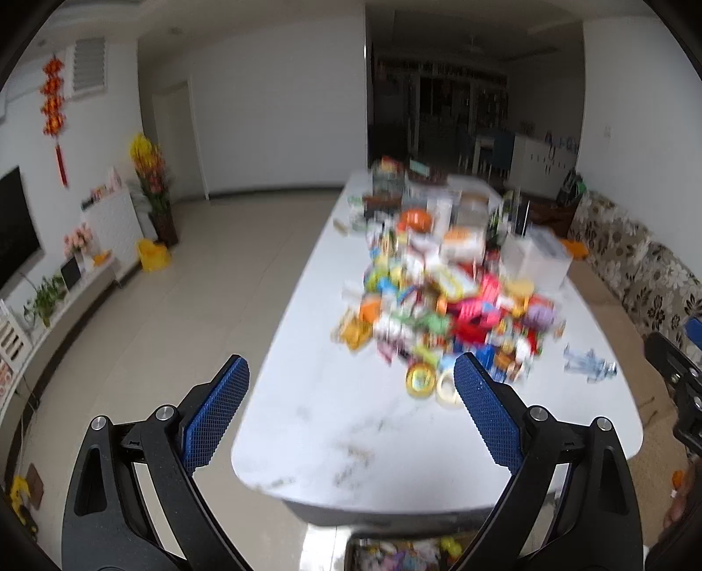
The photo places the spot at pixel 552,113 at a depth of 9.5 ft.
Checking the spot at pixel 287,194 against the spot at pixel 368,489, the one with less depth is the spot at pixel 368,489.
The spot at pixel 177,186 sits 11.0 ft from the camera.
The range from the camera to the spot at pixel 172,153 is 10.0 ft.
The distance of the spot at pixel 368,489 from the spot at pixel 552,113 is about 17.2 ft.
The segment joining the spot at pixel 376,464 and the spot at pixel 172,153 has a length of 14.7 ft.
